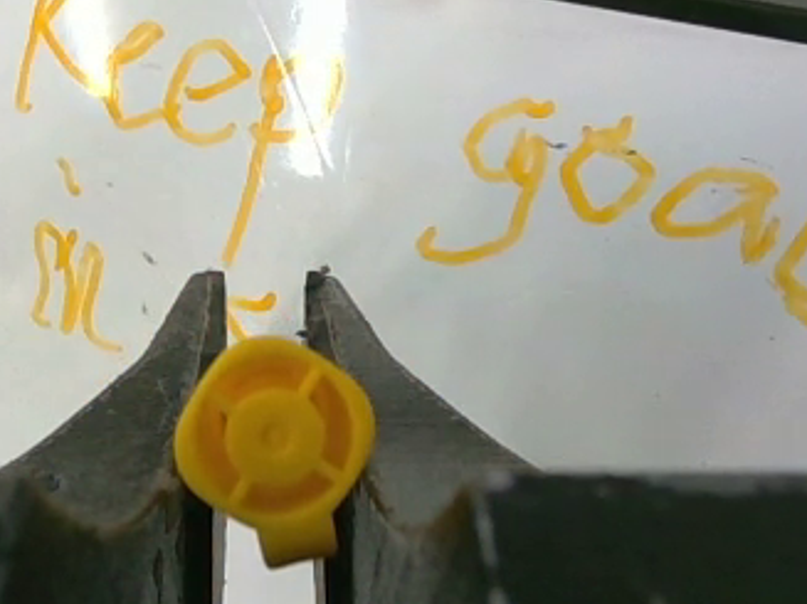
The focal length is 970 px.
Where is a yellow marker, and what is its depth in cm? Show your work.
Position in the image: (277, 422)
Edges: (237, 518), (329, 360)
Apparent span = √((329 - 237)² + (518 - 360)²) = 183 px
Actual span ≈ 1.5 cm
Depth = focal length · actual span / apparent span = 970 · 1.5 / 183 = 8.0 cm
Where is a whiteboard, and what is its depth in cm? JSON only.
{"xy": [756, 245], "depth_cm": 17.5}
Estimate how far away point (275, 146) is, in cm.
21.2
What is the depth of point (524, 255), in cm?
19.3
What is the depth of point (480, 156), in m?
0.19
